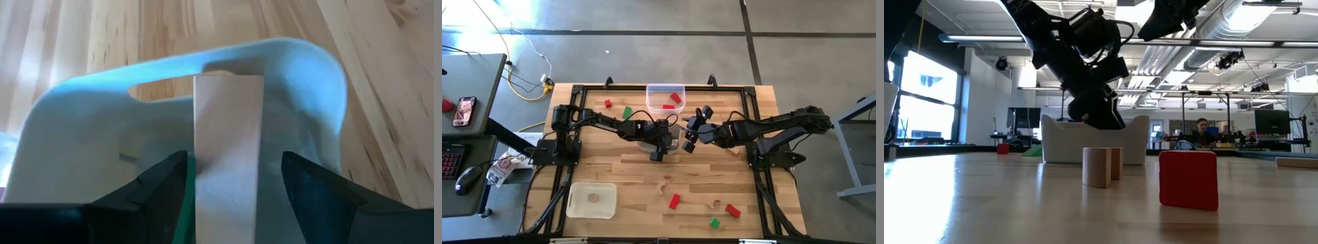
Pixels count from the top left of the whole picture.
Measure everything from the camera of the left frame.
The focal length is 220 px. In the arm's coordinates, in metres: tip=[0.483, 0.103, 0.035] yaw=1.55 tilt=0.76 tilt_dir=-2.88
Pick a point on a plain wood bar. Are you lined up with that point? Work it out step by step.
Plain wood bar: at (227, 156)
Spot straight below the gripper: (238, 162)
Offset right in the image ≈ -0.003 m
Offset up in the image ≈ 0.001 m
Image right, in the arm's axes = (cos(yaw), sin(yaw)) = (cos(1.55), sin(1.55)) = (0.021, 1.000)
Image up, in the arm's axes = (-sin(yaw), cos(yaw)) = (-1.000, 0.021)
Move = offset right * image right + offset up * image up = -0.003 * (0.021, 1.000) + 0.001 * (-1.000, 0.021) = (-0.001, -0.003) m
New position = tip + move = (0.483, 0.103) + (-0.001, -0.003) = (0.482, 0.100) m
Distance to move = sqrt((-0.001)^2 + (-0.003)^2) = 0.003 m
Lined up (within 0.02 m)? 0.003 < 0.02, so yes
